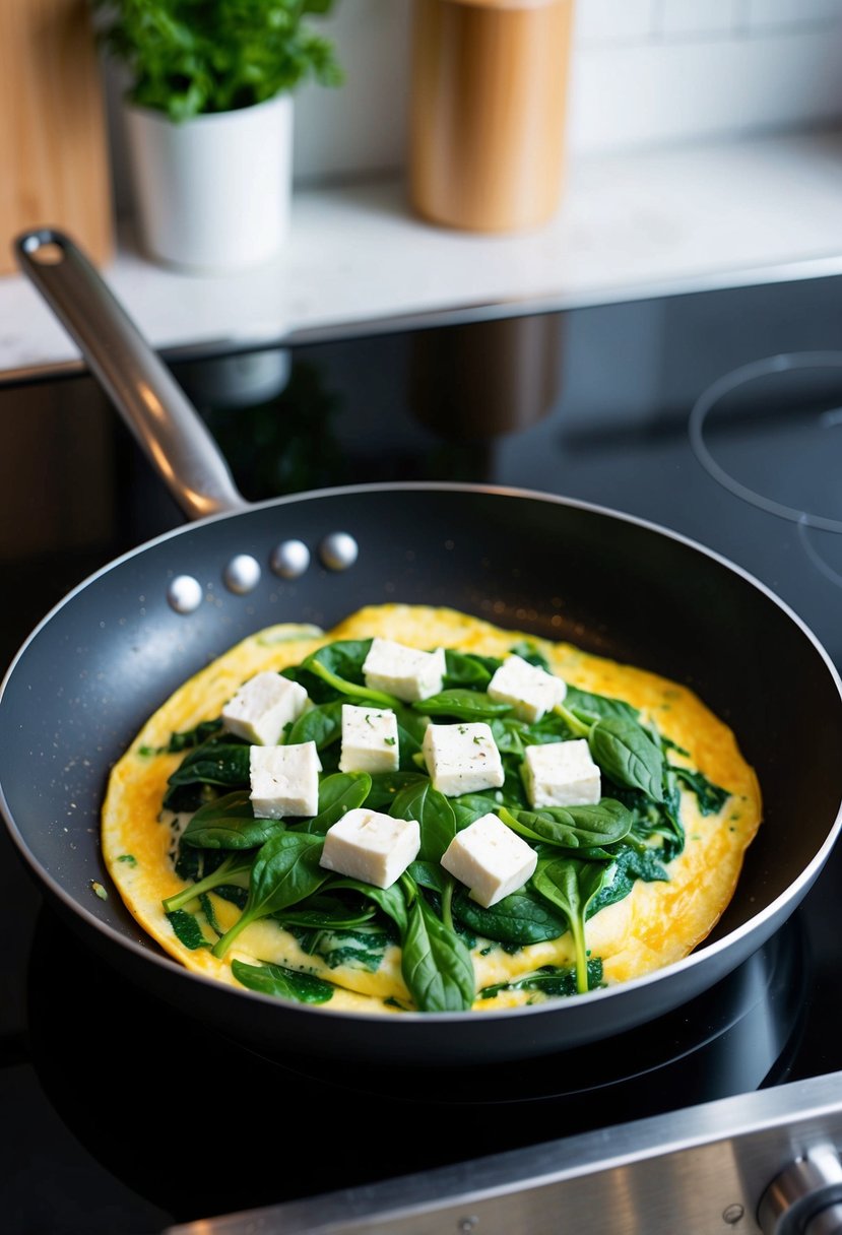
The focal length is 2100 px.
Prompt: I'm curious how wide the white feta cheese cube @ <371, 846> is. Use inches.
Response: 1.0

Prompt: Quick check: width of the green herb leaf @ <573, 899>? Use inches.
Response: 0.9

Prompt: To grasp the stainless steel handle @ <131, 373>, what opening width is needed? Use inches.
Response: 1.0

